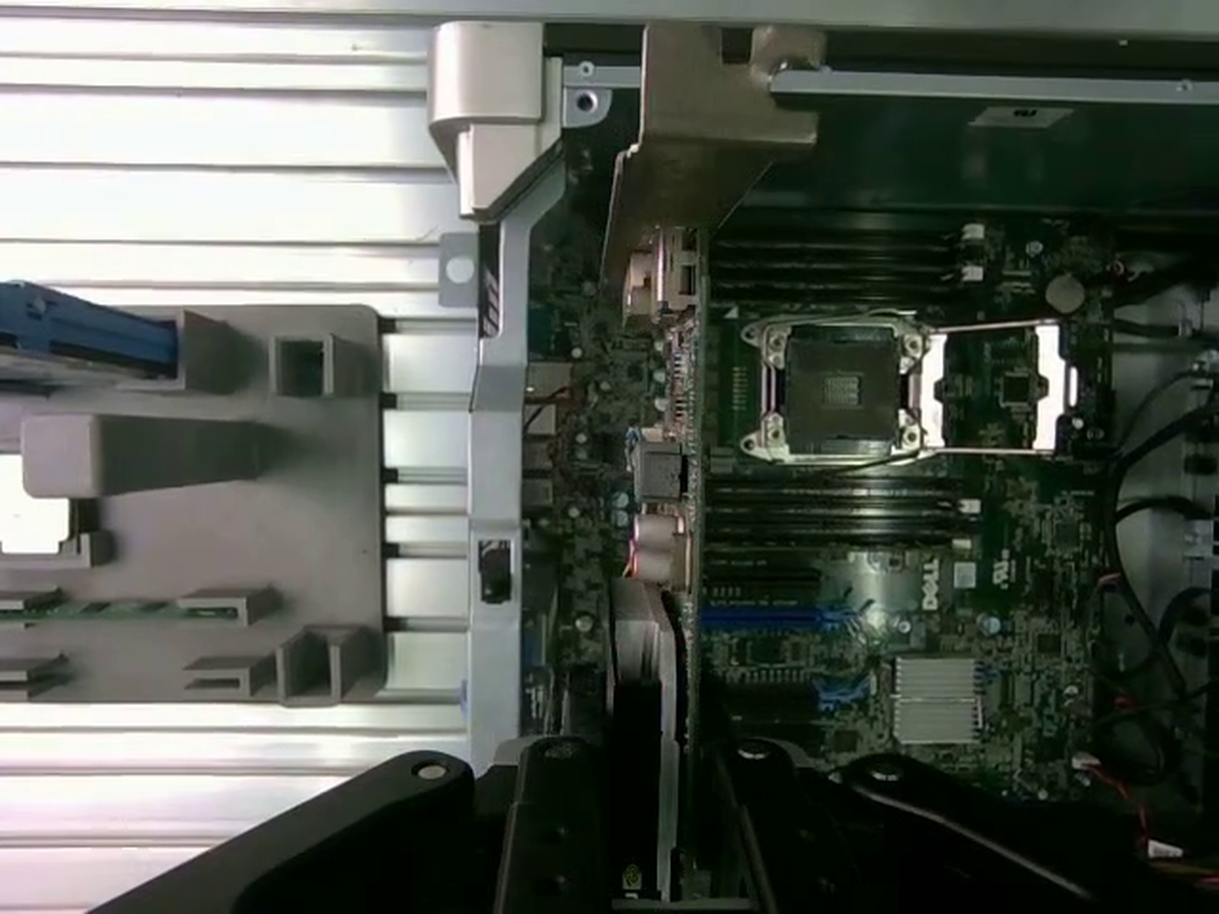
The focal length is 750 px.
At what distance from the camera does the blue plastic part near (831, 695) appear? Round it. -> 38 cm
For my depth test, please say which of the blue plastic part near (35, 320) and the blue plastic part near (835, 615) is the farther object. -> the blue plastic part near (835, 615)
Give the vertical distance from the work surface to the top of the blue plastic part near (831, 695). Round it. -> 3 cm
